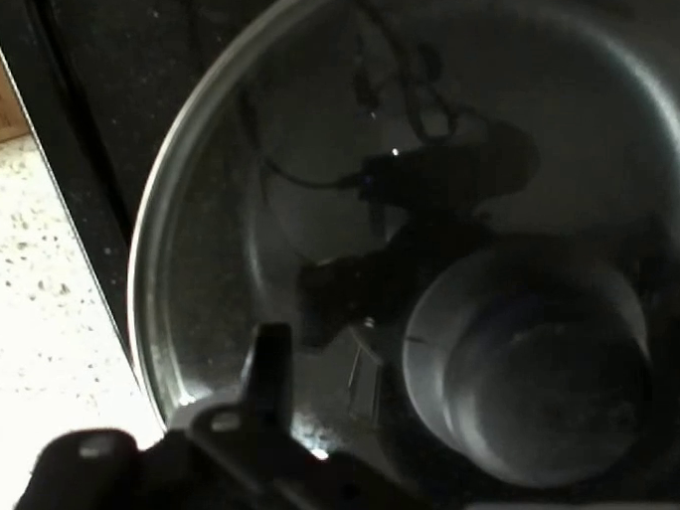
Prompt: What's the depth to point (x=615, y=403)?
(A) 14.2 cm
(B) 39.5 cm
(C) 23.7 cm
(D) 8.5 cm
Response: (A)

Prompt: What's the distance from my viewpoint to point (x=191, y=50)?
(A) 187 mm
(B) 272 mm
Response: (B)

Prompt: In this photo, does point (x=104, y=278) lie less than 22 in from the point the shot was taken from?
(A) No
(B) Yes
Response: (B)

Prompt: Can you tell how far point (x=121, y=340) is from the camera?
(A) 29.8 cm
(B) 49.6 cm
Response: (A)

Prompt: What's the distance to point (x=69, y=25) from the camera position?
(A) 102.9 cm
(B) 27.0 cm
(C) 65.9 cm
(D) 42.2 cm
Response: (B)

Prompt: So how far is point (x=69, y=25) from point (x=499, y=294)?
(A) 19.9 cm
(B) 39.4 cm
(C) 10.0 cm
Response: (A)

